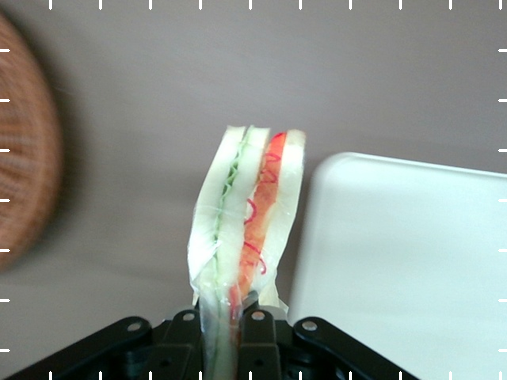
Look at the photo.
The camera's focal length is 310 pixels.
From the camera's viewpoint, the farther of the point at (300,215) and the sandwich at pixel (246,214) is the point at (300,215).
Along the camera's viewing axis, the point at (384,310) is thirty-three centimetres out.
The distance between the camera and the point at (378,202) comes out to thirty-one centimetres.
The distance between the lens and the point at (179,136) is thirty centimetres.
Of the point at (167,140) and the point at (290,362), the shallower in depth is the point at (290,362).
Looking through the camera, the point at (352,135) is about thirty centimetres away.
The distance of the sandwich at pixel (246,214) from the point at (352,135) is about twenty centimetres.
